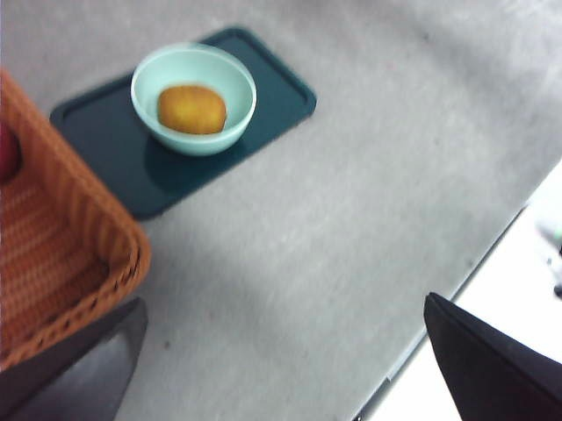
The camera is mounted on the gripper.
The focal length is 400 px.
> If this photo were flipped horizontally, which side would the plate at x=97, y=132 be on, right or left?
right
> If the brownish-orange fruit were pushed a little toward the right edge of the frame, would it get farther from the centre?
no
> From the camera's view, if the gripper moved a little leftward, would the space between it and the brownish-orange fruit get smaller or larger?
smaller
